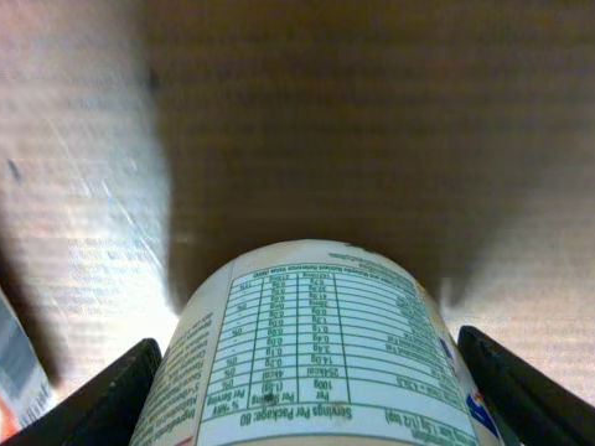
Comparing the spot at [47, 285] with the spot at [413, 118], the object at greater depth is the spot at [47, 285].
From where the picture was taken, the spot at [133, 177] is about 8.7 cm away.
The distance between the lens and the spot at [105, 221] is 9.2 cm.
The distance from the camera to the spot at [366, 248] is 9.4 cm.
